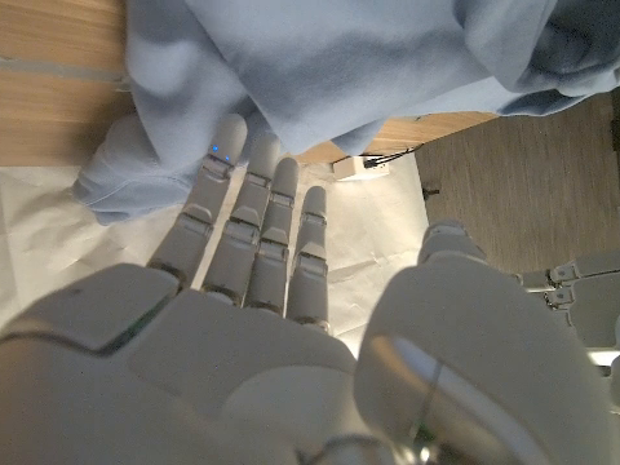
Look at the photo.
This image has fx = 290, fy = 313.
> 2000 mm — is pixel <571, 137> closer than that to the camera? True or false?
True.
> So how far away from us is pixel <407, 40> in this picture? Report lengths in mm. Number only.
214
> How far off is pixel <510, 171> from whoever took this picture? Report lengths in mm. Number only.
1669
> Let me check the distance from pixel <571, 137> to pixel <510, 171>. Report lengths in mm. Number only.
258
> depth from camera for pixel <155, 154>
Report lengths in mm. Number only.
243
